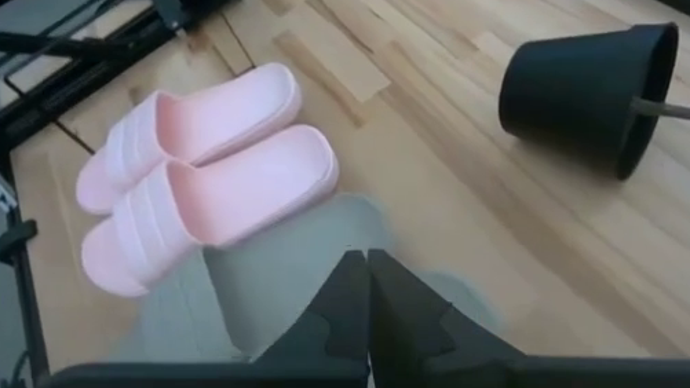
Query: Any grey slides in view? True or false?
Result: true
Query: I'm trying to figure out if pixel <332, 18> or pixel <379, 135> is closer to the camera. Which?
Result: pixel <379, 135>
